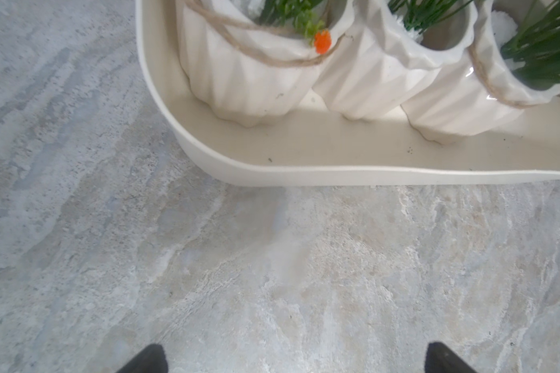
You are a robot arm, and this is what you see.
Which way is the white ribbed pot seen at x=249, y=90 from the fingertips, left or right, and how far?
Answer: Left by 1.0 in
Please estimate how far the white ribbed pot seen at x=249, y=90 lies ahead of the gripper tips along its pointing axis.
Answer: 3.5 in
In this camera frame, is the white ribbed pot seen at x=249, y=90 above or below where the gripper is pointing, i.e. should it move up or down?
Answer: Up
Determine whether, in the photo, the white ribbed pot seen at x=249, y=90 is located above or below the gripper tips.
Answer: Above
